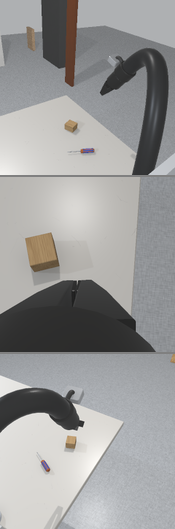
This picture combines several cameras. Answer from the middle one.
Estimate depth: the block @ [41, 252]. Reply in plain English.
Estimated at 37.4 centimetres.
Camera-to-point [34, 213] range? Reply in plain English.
43.5 centimetres, roughly.
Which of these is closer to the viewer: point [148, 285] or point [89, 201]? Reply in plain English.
That would be point [89, 201].
